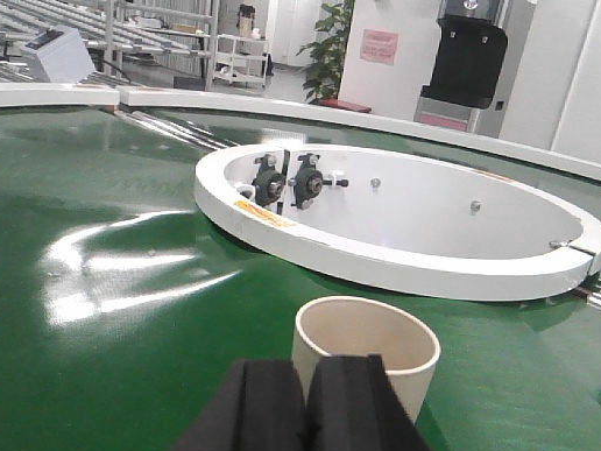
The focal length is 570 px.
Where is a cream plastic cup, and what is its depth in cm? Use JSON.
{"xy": [338, 325], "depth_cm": 34.0}
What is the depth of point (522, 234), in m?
0.99
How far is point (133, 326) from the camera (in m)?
0.46
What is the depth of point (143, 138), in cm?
107.3
